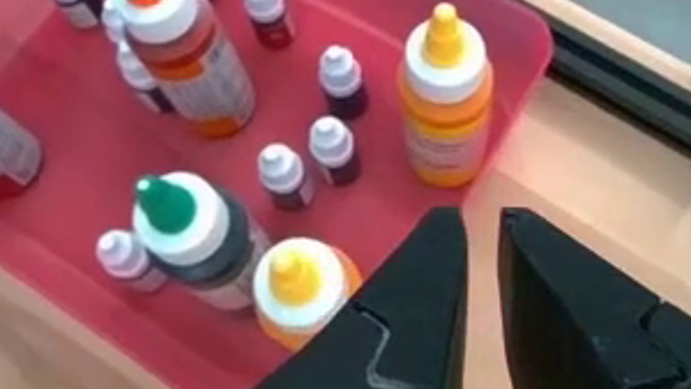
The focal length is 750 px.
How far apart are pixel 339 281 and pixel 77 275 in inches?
6.39

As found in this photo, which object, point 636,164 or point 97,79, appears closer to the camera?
point 636,164

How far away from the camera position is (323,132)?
0.309 metres

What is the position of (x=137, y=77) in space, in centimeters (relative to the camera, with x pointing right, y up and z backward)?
(-9.0, 5.2, -33.6)

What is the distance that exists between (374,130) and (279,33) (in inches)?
2.56

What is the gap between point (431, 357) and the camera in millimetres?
67

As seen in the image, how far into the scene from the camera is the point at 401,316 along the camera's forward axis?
74mm

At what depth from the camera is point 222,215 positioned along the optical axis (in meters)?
0.250

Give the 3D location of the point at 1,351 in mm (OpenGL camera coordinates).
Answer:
(-144, -65, -340)

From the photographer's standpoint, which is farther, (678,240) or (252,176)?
(252,176)

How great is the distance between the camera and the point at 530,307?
9.1cm

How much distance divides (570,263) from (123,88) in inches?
12.70

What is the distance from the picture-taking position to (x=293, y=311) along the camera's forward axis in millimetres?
226

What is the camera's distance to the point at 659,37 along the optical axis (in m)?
1.273

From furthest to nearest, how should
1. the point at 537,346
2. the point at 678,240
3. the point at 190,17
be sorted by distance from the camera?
1. the point at 678,240
2. the point at 190,17
3. the point at 537,346

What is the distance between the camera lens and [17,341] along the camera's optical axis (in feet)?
1.117

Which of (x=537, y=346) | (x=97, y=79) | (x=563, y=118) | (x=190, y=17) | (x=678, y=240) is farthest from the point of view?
(x=97, y=79)

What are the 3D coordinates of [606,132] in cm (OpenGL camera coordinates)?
(12.1, 2.9, -33.5)

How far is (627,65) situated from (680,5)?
3.670ft

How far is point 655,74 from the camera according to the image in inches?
12.61

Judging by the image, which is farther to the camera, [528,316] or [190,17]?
[190,17]

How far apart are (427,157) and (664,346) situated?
239 mm

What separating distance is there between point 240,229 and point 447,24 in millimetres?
99
